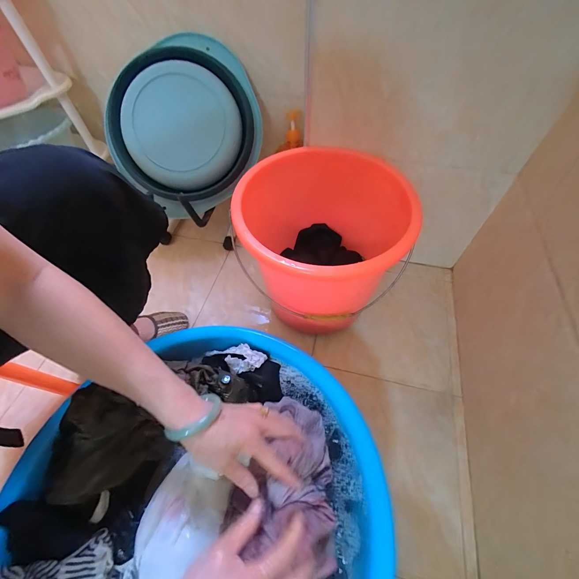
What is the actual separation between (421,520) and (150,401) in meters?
0.491

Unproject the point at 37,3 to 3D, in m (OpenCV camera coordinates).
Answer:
(-0.611, -0.694, 0.686)

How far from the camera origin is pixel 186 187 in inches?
28.06

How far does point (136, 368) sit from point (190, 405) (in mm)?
72

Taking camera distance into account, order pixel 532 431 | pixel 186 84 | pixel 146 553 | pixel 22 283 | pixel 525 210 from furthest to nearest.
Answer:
pixel 186 84
pixel 525 210
pixel 532 431
pixel 146 553
pixel 22 283

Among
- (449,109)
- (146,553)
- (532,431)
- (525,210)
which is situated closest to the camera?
(146,553)

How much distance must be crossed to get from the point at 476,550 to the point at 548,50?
0.797 m

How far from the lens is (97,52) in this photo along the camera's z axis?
762 millimetres

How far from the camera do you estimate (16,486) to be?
0.372 meters

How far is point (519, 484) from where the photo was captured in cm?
40.1

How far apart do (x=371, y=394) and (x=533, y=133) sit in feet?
1.824

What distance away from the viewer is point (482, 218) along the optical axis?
0.645 meters

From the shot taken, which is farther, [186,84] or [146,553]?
[186,84]

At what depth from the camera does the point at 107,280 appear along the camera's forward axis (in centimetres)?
41.8

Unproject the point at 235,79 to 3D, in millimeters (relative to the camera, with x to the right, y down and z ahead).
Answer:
(-125, -485, 654)

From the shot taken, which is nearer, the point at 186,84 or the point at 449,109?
the point at 449,109

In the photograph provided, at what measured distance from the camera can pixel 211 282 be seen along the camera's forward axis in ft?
2.517

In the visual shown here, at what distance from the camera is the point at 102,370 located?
298mm

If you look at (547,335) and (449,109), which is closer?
(547,335)

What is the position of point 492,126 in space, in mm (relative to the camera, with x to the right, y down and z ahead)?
(347, -279, 484)

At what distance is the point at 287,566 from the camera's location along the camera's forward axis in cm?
28.9

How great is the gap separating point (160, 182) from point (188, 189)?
0.068 m

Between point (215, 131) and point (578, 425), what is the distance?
84.4cm
